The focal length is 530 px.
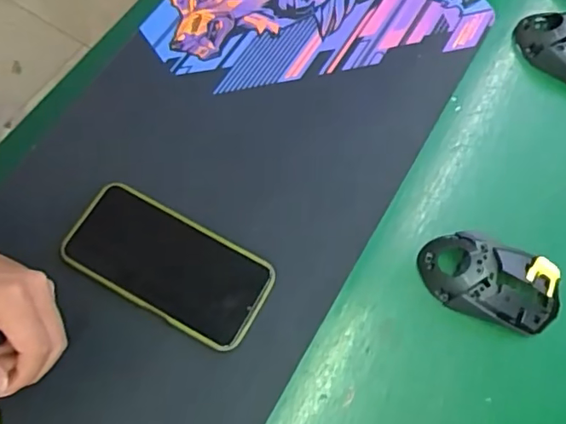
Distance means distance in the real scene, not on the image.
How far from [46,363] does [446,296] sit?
314mm

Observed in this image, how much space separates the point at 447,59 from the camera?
52.4 centimetres

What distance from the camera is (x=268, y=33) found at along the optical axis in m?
0.528

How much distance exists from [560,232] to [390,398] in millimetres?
219

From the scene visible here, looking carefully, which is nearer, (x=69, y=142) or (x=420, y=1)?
(x=69, y=142)

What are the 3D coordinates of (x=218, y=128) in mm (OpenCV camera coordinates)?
(-60, -78, 492)

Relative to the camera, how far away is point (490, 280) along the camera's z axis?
1.400 feet

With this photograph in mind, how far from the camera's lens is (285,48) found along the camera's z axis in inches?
20.59

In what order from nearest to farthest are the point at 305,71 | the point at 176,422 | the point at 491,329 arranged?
the point at 176,422 < the point at 491,329 < the point at 305,71

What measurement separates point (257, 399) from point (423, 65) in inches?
13.72

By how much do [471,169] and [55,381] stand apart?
401 millimetres

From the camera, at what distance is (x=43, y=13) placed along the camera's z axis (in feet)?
4.687

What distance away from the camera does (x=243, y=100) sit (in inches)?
19.77

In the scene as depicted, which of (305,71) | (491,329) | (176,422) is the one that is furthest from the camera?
(305,71)

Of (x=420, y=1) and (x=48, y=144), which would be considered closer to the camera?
(x=48, y=144)

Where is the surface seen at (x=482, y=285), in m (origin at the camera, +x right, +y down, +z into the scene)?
(0.161, 0.060, 0.426)

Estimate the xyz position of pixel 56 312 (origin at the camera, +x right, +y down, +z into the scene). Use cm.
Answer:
(-16.4, 7.3, 38.2)

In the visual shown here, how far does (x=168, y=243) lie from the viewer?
1.425 ft

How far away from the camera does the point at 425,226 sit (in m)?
0.471

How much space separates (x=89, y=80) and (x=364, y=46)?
27.0 cm

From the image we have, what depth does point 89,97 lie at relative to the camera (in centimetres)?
49.0

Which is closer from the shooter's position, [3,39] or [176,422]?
[176,422]

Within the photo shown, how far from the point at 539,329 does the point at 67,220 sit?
1.317 ft
